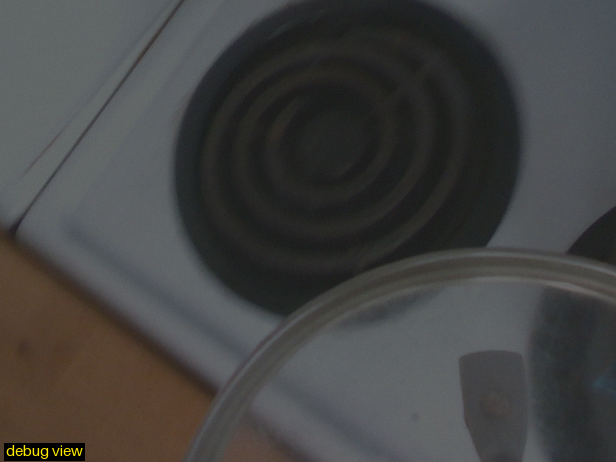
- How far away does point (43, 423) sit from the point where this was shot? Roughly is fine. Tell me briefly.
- I'd estimate 0.38 meters.
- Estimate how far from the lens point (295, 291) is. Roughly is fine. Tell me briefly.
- Its depth is about 0.38 meters.
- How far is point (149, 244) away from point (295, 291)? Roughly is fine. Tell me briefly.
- Roughly 0.08 meters.
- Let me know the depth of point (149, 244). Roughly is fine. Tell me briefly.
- Maybe 0.41 meters.
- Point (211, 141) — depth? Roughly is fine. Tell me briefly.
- Its depth is about 0.41 meters.
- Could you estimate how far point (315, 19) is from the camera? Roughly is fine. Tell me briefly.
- About 0.42 meters from the camera.
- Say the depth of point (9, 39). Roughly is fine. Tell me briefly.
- Roughly 0.47 meters from the viewpoint.
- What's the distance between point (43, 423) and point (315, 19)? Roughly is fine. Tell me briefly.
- Around 0.25 meters.
